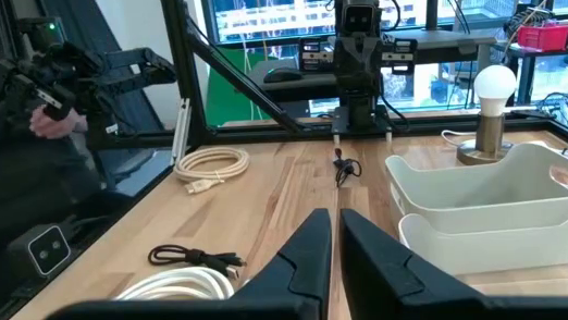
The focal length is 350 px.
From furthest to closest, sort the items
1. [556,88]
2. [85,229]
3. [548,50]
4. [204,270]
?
[556,88] > [548,50] > [85,229] > [204,270]

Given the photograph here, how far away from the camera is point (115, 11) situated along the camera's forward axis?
3.09m

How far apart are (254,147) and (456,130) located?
1.394 ft

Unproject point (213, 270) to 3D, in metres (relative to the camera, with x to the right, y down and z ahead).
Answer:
(-0.072, 0.115, 0.372)

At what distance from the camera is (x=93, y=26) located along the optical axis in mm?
2739

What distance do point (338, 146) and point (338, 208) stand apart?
0.803 feet

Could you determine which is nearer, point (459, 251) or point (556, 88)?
point (459, 251)

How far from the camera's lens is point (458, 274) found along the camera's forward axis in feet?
1.10

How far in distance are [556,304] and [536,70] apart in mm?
3822

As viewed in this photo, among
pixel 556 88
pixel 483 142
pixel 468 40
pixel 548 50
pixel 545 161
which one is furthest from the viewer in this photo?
pixel 556 88

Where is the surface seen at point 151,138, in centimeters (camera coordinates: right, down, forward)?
(-31.1, -5.0, 85.4)

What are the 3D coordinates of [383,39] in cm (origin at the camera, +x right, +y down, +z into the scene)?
(15.9, -19.1, 55.3)

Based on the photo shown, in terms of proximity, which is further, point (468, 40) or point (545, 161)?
point (468, 40)

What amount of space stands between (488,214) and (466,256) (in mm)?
46

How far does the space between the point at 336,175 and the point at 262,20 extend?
325.0cm

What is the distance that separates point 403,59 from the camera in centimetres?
54.5

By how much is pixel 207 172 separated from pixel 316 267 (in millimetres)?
558

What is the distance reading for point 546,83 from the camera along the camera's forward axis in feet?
9.91

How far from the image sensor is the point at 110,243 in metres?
0.47

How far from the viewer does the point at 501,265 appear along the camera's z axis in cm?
32.6

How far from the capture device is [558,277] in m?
0.32

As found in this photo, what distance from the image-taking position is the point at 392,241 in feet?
0.26

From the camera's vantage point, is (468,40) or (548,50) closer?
(468,40)
